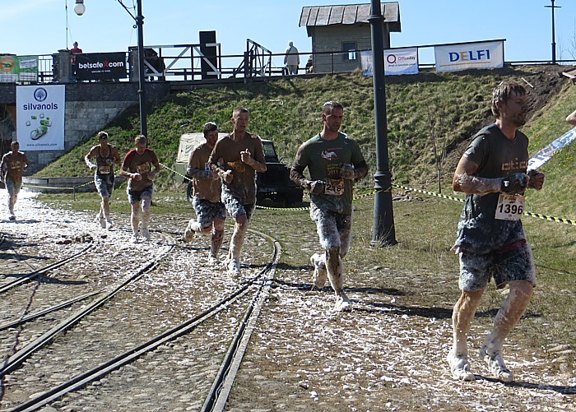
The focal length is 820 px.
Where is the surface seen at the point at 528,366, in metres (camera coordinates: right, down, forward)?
(1.70, 1.13, 5.79)

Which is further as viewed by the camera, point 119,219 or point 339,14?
point 339,14

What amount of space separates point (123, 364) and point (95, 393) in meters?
0.71

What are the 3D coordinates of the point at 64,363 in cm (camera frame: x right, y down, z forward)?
(-165, 116, 606)

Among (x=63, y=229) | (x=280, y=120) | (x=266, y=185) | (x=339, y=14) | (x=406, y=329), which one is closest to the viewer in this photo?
(x=406, y=329)

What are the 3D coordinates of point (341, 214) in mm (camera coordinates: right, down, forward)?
(520, 81, 8039)

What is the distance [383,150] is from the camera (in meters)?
13.1

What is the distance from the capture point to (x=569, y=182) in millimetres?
17891

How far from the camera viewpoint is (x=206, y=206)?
10.9 m

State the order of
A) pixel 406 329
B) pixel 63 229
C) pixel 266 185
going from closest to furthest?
pixel 406 329, pixel 63 229, pixel 266 185

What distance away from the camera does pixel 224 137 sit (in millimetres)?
9852

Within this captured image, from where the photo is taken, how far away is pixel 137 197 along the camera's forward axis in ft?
46.4

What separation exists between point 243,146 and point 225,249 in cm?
367

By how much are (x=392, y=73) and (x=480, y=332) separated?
1183 inches

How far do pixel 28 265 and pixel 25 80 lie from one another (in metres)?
29.3

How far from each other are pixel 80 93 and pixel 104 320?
32.0 m

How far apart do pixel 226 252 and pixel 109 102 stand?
27051 mm

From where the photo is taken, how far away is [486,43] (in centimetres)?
3509

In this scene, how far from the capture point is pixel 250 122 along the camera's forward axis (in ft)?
113

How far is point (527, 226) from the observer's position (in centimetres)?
1531

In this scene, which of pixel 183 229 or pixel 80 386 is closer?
pixel 80 386

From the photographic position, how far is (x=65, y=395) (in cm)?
522

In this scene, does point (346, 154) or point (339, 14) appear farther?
point (339, 14)
